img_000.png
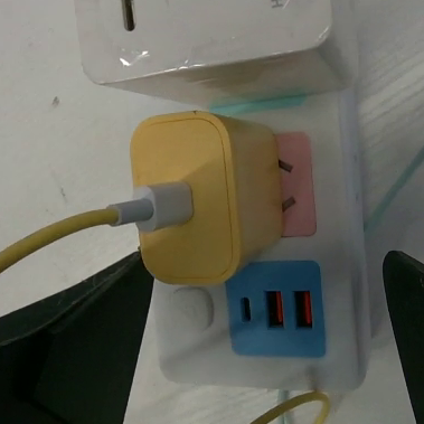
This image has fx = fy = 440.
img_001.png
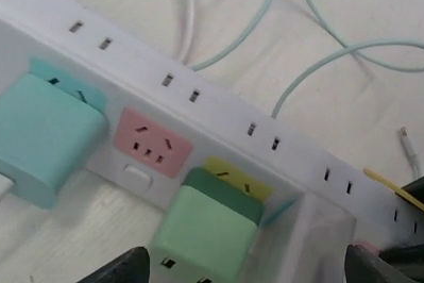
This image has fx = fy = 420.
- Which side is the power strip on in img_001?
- left
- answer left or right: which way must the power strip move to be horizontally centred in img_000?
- left
